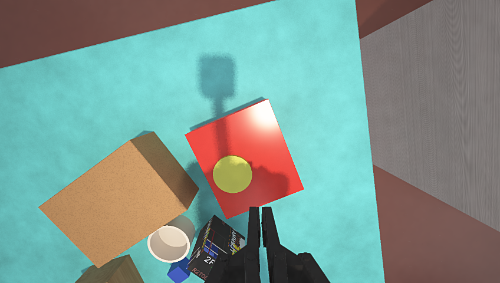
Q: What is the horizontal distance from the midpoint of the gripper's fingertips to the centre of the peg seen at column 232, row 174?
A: Approx. 3.2cm.
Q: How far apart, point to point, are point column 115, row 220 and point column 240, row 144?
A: Approx. 19.6cm.
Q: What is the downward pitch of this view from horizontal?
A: Approx. 78 deg.
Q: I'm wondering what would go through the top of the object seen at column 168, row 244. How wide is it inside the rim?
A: Approx. 5.8cm.
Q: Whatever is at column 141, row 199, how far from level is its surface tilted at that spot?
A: Approx. 0 deg.
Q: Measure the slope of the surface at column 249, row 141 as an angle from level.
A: Approx. 0 deg.
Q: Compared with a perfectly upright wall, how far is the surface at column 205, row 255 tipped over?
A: Approx. 89 deg.
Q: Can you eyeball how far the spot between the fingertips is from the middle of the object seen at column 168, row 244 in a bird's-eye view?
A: Approx. 19.0cm.
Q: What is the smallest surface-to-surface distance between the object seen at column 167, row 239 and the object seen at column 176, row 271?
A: Approx. 1.5cm.
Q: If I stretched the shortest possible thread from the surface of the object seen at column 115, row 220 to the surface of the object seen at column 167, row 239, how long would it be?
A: Approx. 0.7cm.
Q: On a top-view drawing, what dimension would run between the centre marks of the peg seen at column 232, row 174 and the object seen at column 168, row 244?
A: Approx. 16.3cm.
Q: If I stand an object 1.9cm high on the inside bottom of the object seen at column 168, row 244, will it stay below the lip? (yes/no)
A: Yes.
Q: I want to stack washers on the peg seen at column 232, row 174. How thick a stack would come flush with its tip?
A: Approx. 0.6cm.
